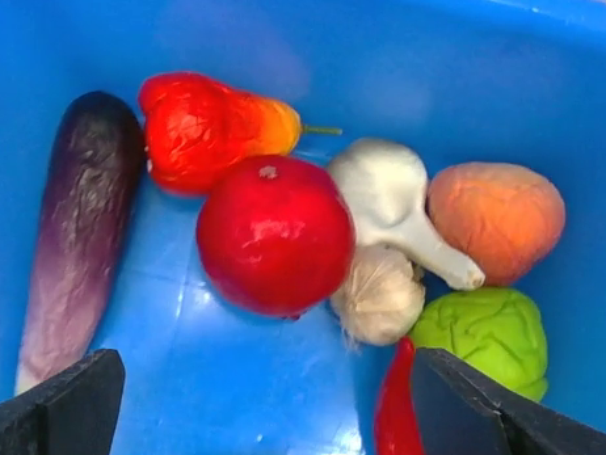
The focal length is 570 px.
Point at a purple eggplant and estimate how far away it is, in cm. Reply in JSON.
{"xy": [78, 222], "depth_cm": 25.5}
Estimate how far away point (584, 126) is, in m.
0.243
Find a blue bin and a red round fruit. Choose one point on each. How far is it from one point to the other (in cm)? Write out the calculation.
Blue bin: at (521, 50), depth ≈ 21.5 cm
Red round fruit: at (274, 234), depth ≈ 23.6 cm
Gap across the image ≈ 11.7 cm
Depth gap = 23.6 - 21.5 = 2.1 cm
Straight-line distance = √(gap across the image² + depth gap²) = √(11.7² + 2.1²) = 11.9 cm
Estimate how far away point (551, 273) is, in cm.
28.7
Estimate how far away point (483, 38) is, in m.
0.213
